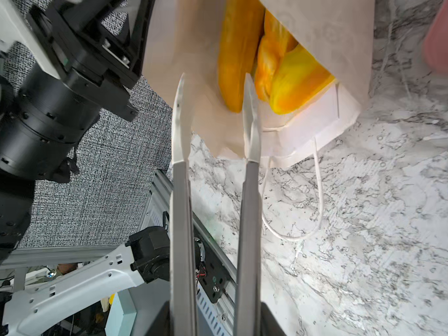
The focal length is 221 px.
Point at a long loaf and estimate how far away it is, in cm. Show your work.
Pixel: (235, 51)
Edge pixels: (219, 51), (255, 58)
Size in the image = √((255 - 219)² + (58 - 51)²) = 37 px
True size ≈ 4.3 cm
Depth = focal length · true size / size in the image = 221 · 4.3 / 37 = 25.7 cm
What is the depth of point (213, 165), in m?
0.493
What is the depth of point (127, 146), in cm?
62.4
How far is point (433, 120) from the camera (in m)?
0.231
